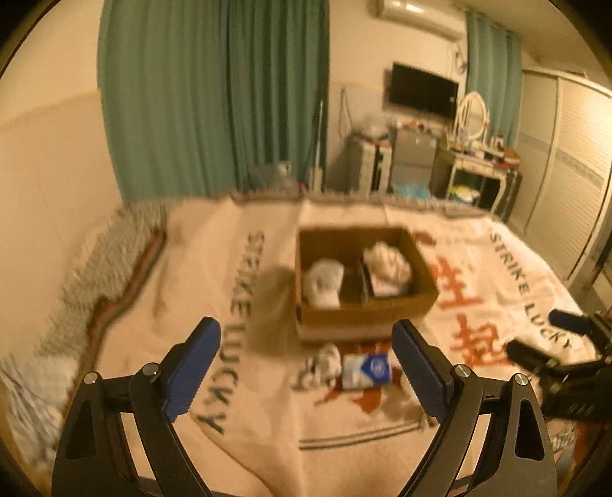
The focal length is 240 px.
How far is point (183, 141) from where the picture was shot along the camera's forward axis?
1.183m

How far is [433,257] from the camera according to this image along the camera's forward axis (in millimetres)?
533

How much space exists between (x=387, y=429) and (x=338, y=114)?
2.257 m

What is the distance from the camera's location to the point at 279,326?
0.405 m

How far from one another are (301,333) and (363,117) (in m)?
2.143

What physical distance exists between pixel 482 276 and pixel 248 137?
2.194 meters

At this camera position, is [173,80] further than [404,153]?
No

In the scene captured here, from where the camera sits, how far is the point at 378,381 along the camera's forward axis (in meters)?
0.297

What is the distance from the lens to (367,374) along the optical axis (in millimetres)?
308

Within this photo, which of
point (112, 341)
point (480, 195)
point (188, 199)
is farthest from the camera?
point (480, 195)

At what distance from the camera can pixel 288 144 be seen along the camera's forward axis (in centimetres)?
208.4

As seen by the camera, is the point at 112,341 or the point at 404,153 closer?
the point at 112,341

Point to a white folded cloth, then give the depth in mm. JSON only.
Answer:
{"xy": [323, 281], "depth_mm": 412}

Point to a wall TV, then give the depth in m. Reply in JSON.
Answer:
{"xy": [425, 94], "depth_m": 1.599}

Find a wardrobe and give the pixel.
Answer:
(566, 161)

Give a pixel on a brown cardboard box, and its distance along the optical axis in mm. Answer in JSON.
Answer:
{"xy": [425, 306], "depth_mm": 317}

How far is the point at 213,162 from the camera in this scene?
165.3 centimetres

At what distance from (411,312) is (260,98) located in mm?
2215

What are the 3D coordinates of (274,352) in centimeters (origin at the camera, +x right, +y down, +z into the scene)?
(-4.8, 15.8, 36.7)

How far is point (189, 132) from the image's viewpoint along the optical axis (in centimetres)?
122.6

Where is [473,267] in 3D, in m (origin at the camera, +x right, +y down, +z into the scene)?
(0.450, 0.027, 0.508)
